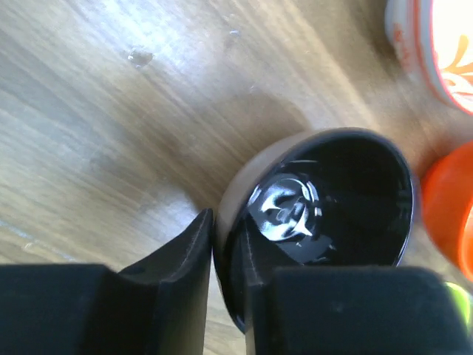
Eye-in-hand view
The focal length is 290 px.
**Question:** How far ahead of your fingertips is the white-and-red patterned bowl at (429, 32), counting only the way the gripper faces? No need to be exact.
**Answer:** I'd say 5 cm.

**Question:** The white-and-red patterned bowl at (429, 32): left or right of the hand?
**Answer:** Right, as far as I can tell.

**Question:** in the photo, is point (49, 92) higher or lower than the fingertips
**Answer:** In the photo, point (49, 92) appears higher than the fingertips.

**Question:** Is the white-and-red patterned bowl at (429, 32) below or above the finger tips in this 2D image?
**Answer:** The white-and-red patterned bowl at (429, 32) appears above the finger tips in the 2D image.

